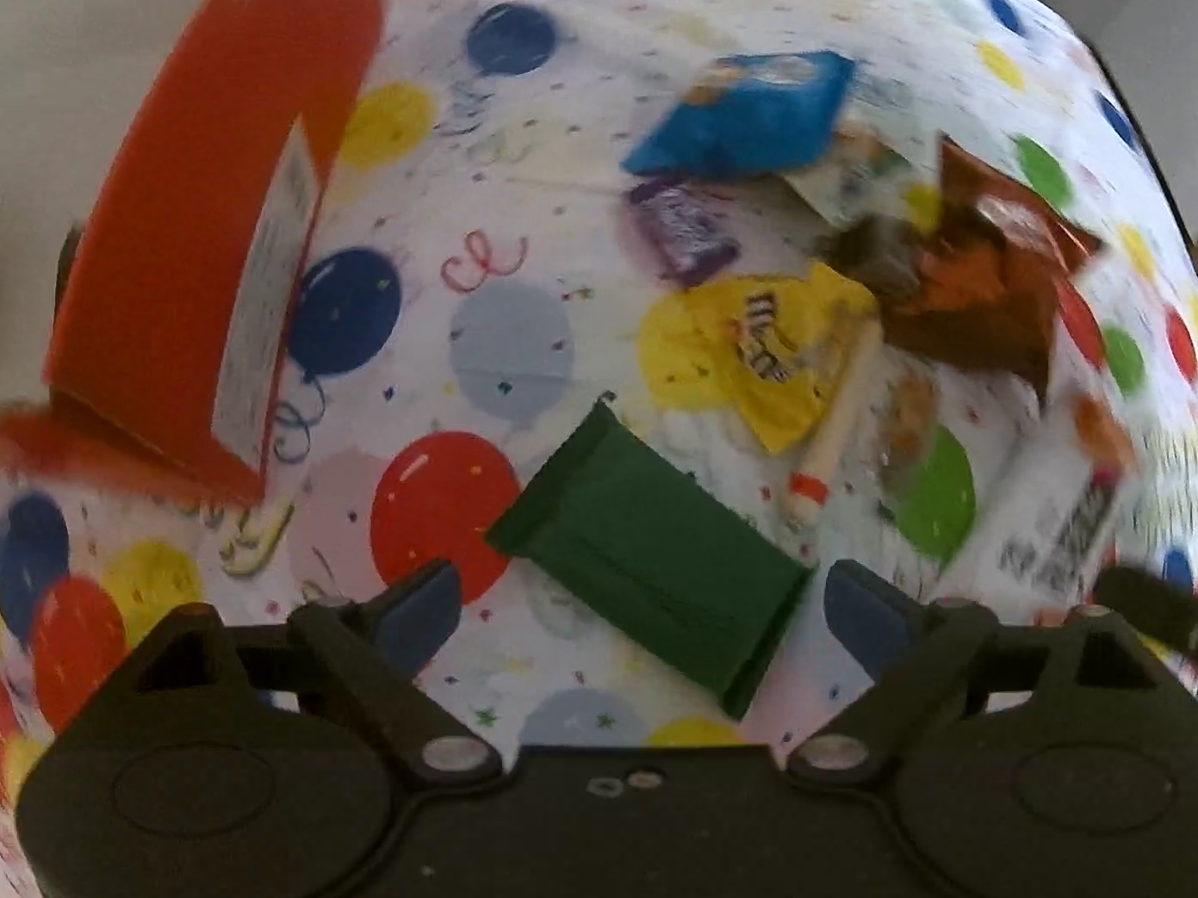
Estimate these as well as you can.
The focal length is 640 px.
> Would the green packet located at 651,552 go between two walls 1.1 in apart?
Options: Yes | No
No
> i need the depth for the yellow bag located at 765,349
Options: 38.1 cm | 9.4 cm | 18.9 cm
18.9 cm
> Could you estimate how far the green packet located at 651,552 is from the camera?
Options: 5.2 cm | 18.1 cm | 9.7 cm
18.1 cm
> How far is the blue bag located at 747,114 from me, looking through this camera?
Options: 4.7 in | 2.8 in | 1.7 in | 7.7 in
7.7 in
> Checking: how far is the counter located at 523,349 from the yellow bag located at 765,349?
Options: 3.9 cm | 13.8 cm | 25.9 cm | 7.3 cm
7.3 cm
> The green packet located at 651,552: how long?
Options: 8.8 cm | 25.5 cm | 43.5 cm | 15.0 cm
8.8 cm
